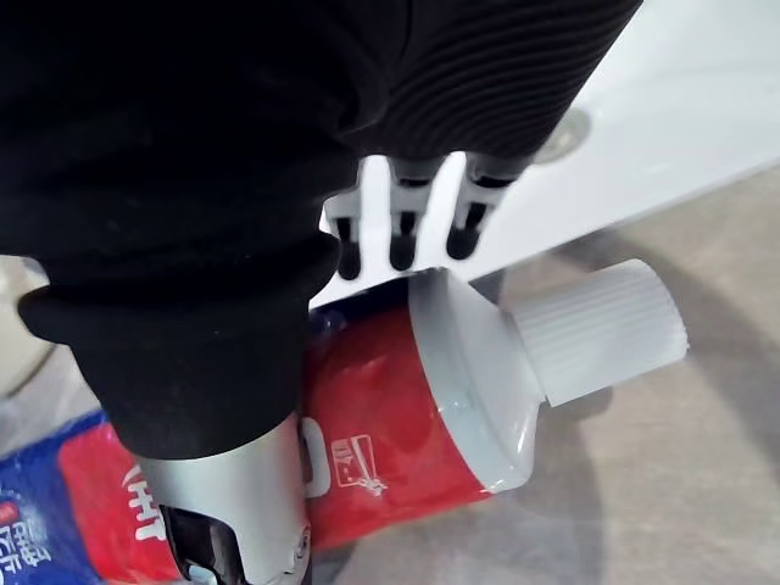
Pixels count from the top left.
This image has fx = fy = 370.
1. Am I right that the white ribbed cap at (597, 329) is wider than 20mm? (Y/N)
Y
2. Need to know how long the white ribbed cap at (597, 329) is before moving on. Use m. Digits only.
0.044
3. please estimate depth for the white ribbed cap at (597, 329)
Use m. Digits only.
0.103
